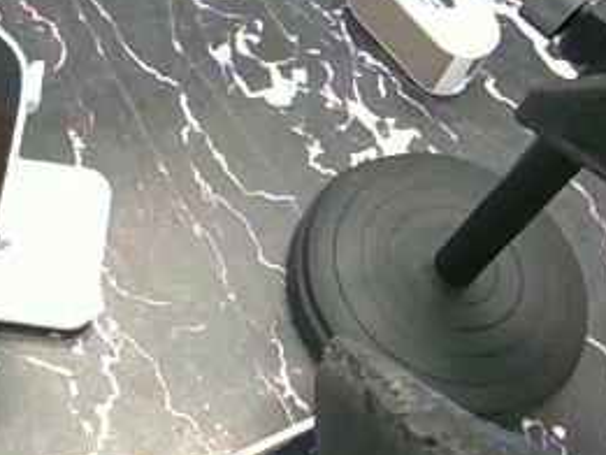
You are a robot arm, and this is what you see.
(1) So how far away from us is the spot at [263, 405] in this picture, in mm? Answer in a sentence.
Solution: In camera coordinates, the spot at [263, 405] has a depth of 359 mm.
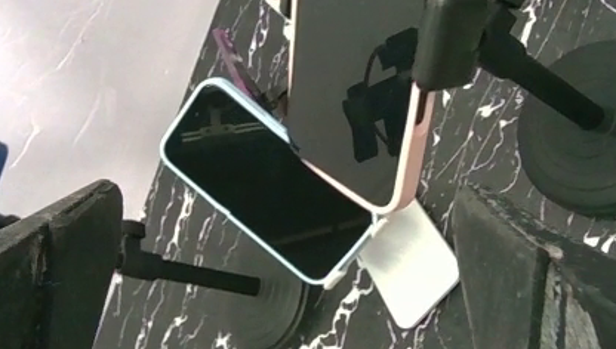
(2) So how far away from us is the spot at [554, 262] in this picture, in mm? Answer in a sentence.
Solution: In camera coordinates, the spot at [554, 262] has a depth of 94 mm.
